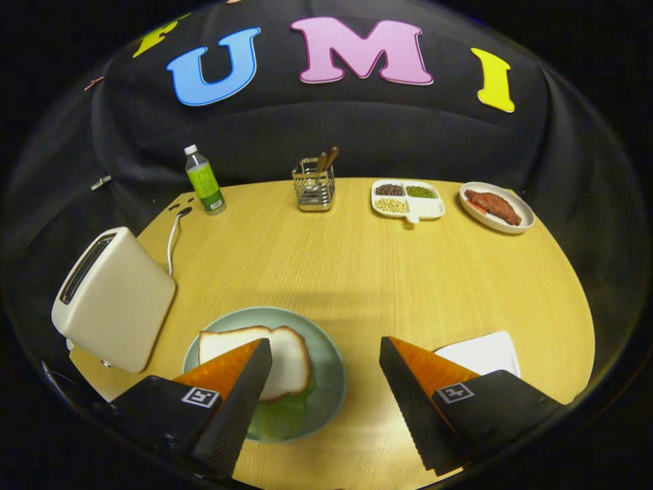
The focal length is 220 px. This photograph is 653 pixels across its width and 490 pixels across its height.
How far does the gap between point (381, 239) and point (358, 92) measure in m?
0.46

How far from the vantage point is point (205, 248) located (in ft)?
1.42

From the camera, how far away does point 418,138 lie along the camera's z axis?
0.54 m

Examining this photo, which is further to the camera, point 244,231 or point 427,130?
point 427,130

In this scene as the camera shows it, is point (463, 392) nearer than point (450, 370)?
Yes

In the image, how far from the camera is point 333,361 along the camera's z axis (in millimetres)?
219

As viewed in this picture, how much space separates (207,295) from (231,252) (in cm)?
11.4

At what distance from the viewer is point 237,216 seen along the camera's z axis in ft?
1.71

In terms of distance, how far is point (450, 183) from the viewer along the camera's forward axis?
1.759ft

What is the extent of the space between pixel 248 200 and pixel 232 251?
0.746 ft

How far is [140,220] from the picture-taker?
2.489 ft

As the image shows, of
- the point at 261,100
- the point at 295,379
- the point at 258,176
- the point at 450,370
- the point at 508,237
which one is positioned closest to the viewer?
the point at 450,370

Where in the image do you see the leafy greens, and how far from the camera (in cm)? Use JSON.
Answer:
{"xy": [279, 416], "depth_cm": 16.9}

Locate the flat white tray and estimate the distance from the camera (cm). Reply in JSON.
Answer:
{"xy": [484, 353], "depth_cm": 19.8}

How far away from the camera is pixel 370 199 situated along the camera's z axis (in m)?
0.52

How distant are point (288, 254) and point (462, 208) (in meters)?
0.41

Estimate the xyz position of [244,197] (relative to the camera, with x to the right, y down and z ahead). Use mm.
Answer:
(-235, -160, 600)

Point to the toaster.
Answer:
(114, 300)

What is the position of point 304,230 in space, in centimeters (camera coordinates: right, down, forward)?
(-4.4, -3.4, 44.8)

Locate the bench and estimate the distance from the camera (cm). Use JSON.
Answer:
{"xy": [362, 271], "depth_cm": 34.9}

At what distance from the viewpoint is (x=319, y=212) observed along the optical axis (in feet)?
1.62
